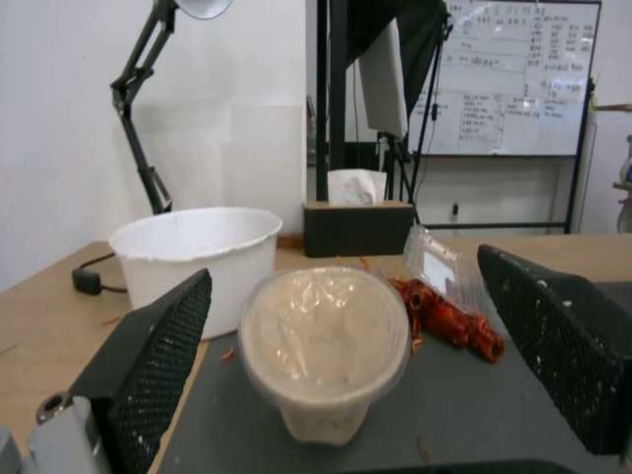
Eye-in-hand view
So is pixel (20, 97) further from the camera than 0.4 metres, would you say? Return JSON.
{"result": true}
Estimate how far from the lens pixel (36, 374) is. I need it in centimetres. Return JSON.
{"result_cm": 34.0}
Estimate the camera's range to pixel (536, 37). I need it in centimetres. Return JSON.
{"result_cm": 239.1}
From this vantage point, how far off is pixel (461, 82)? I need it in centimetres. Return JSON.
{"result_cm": 241.1}
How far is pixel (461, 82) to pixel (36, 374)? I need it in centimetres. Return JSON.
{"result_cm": 269.4}
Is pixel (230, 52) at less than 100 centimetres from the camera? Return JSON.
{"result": true}
